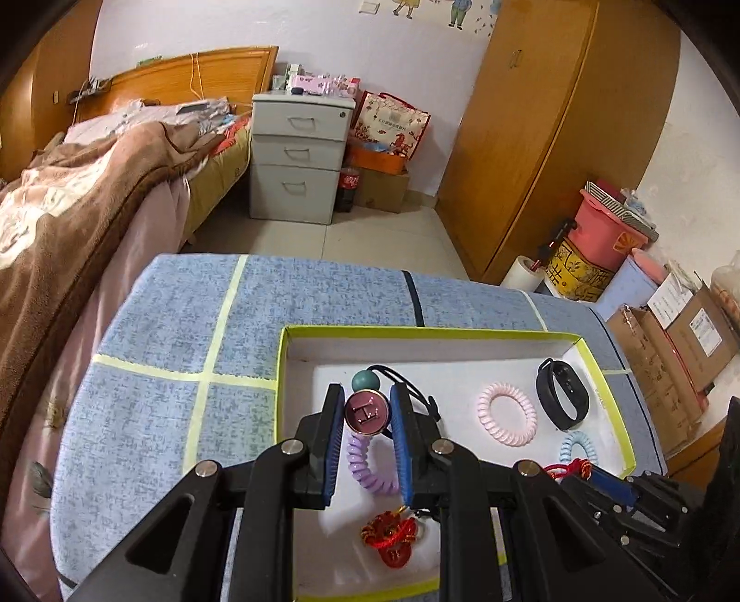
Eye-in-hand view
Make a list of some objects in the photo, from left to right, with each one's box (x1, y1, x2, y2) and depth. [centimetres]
1. gray drawer cabinet: [250, 92, 355, 224]; 92.9 cm
2. white shallow box: [276, 326, 635, 602]; 10.5 cm
3. pink spiral hair tie: [347, 433, 399, 495]; 14.8 cm
4. red knotted pendant: [360, 506, 418, 568]; 9.6 cm
5. pink spiral hair tie: [477, 383, 537, 447]; 16.9 cm
6. black fitness band: [536, 358, 589, 431]; 20.3 cm
7. light blue spiral hair tie: [559, 430, 598, 465]; 17.5 cm

